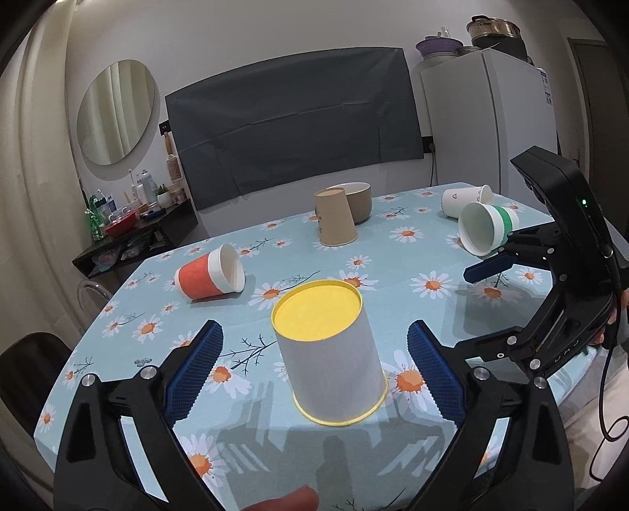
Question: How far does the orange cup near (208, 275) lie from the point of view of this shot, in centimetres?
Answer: around 29.7 cm

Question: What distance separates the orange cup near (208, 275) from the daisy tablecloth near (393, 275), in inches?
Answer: around 9.4 in

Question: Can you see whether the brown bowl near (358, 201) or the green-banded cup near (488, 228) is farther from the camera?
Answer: the brown bowl

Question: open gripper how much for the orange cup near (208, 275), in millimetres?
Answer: around 63 mm

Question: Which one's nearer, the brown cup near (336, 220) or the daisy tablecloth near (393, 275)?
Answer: the daisy tablecloth

